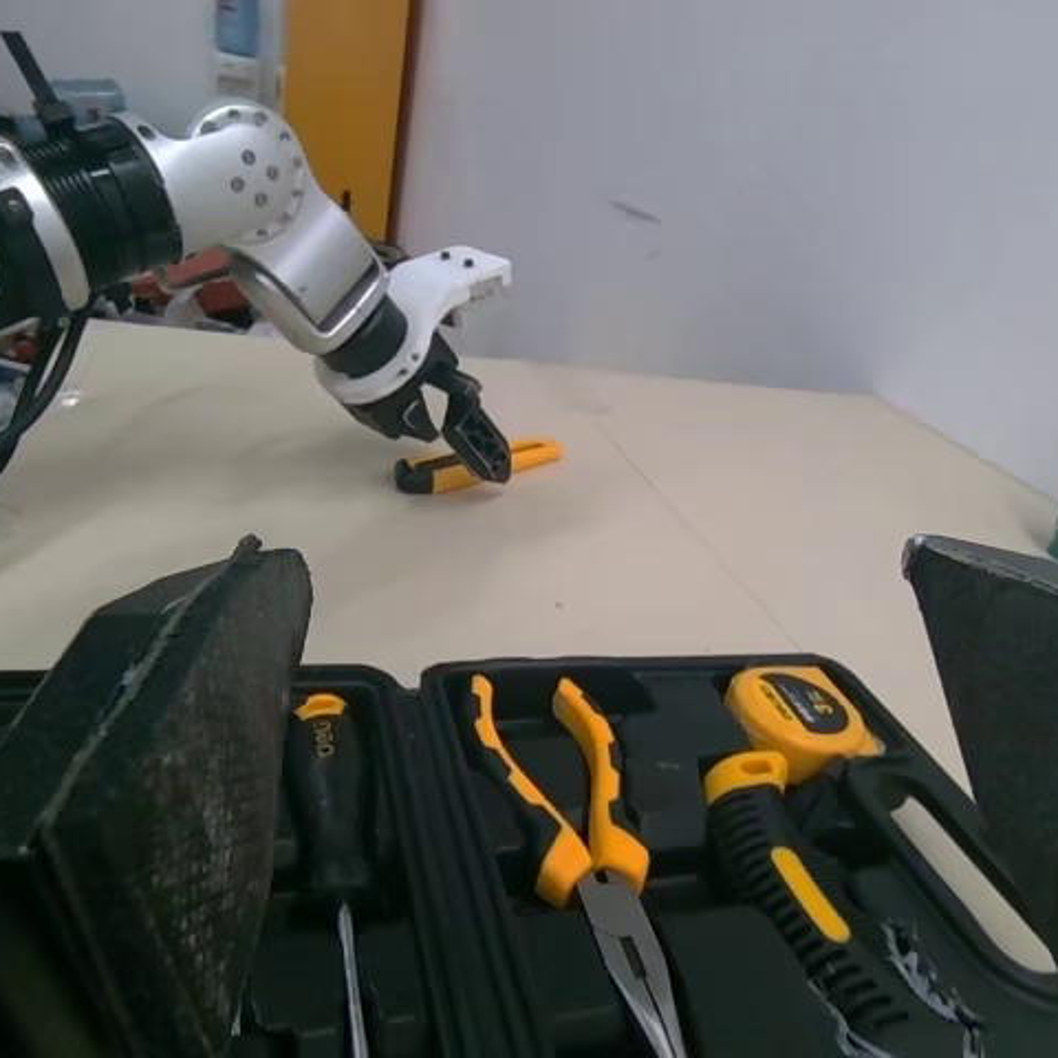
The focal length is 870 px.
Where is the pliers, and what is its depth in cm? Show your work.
Pixel: (607, 869)
Opposite edges: (536, 887), (637, 839)
Apparent size = √((637 − 536)² + (887 − 839)²) = 112 px
Physical size ≈ 3.4 cm
Depth = focal length × physical size / apparent size = 870 × 3.4 / 112 = 26.4 cm
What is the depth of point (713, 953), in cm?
22.9
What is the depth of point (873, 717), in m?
0.341
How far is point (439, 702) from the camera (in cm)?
29.9
